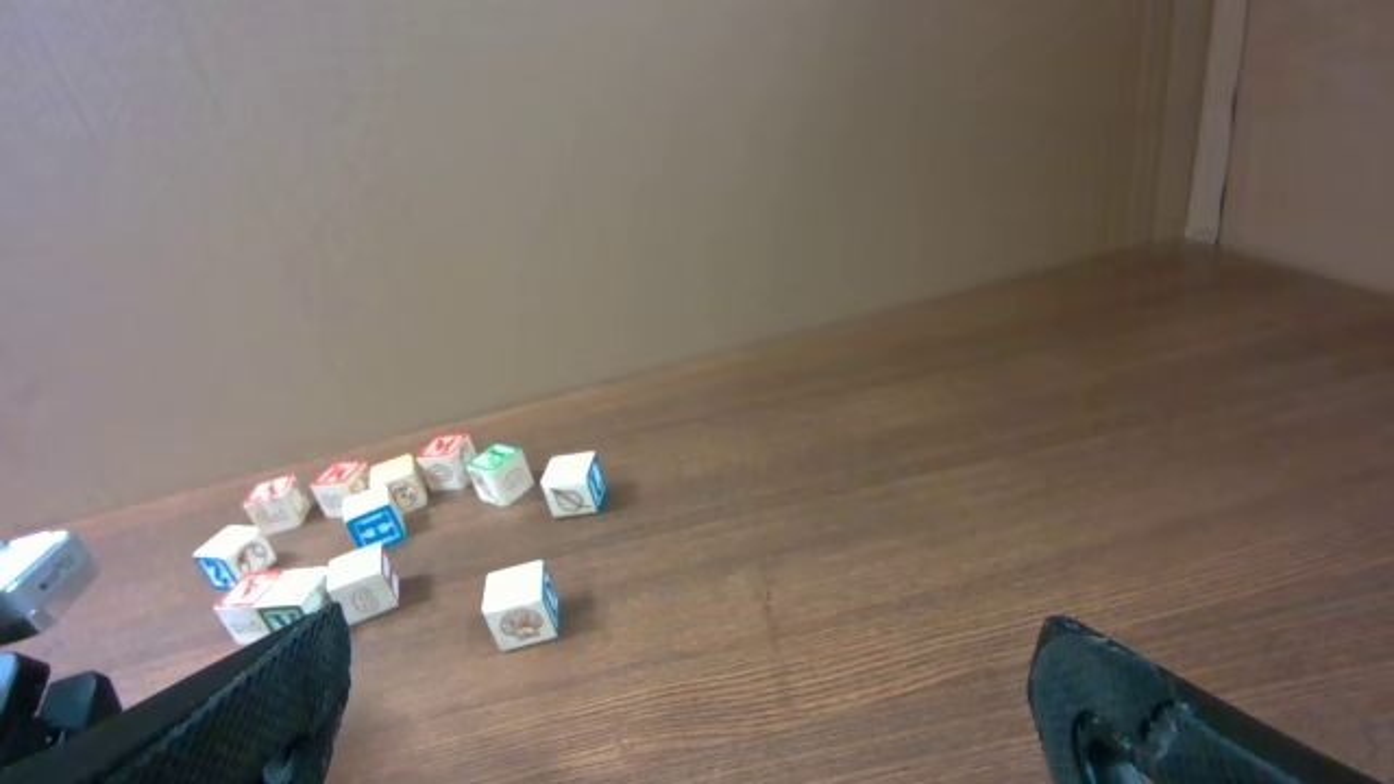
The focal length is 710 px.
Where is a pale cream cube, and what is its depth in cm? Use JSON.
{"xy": [364, 586], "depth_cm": 39.6}
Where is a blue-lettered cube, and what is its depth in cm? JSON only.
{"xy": [573, 478], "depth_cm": 44.4}
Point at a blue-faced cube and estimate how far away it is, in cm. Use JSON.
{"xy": [234, 554], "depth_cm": 45.4}
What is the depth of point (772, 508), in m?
0.419
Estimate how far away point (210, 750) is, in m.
0.069
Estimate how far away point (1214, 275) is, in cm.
57.0
